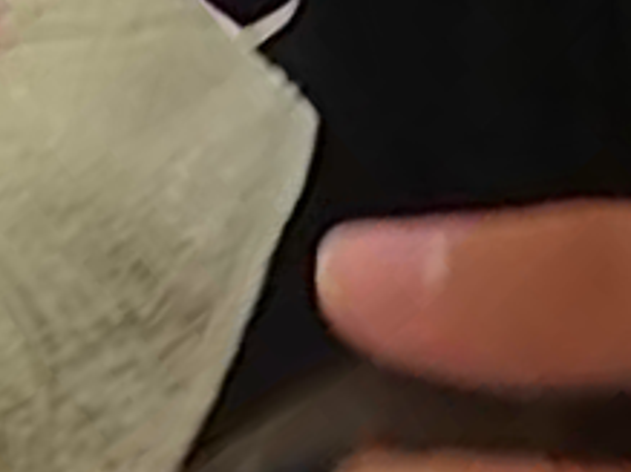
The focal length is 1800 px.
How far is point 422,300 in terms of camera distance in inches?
8.31

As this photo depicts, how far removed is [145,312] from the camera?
0.275 metres

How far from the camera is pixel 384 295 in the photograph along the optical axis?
0.212 m

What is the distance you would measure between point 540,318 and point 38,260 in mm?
83

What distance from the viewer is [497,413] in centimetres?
21.4

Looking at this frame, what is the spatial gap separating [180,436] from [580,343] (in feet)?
0.299

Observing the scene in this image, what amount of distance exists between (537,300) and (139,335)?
3.31 inches

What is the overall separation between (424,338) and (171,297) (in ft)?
0.245

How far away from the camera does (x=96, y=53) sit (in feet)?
0.900

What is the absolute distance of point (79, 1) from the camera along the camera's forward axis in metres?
0.280

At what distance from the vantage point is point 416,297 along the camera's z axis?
21.1 cm

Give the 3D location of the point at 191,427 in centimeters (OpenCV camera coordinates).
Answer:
(-1.9, 3.0, 28.1)

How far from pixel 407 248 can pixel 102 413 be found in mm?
80

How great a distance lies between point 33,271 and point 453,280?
0.074 m

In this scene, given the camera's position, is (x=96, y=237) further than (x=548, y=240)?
Yes

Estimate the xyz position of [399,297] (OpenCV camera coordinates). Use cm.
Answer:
(1.0, 0.7, 21.1)

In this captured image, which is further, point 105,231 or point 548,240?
point 105,231

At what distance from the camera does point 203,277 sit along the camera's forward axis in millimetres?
277

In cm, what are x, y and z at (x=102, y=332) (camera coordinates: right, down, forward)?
(-3.2, 1.5, 27.3)

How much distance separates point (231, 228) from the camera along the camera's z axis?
27.8cm
